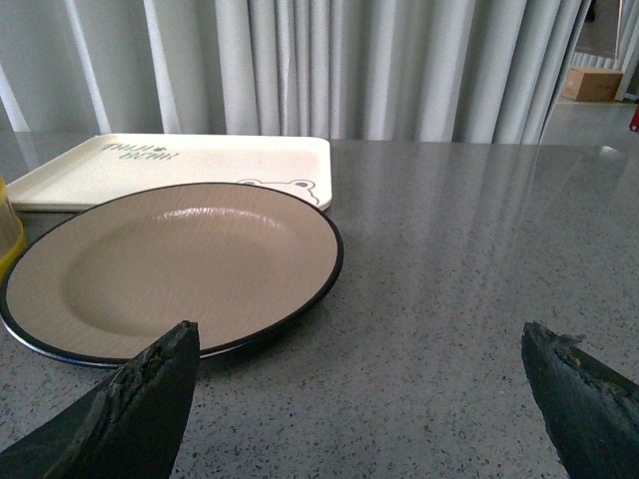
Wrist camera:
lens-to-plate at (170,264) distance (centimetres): 31.8
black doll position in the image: not in frame
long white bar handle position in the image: no long white bar handle visible
